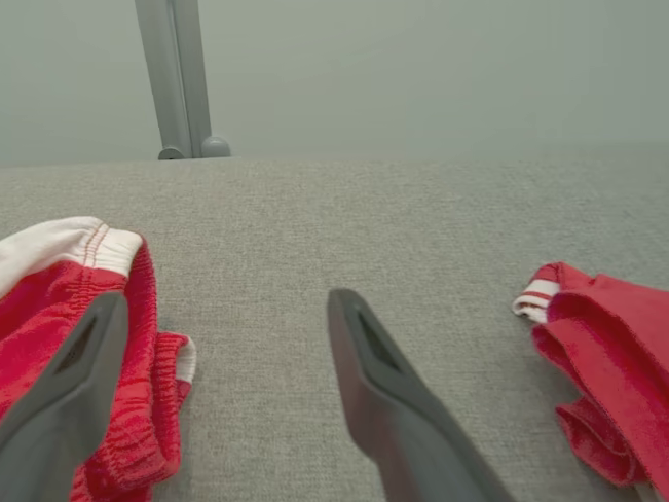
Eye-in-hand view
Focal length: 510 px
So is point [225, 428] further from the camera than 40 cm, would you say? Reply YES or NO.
NO
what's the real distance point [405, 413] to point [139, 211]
approximately 26.2 cm
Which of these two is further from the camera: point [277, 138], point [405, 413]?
point [277, 138]
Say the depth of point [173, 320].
approximately 22.6 cm
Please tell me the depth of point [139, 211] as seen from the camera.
approximately 30.4 cm
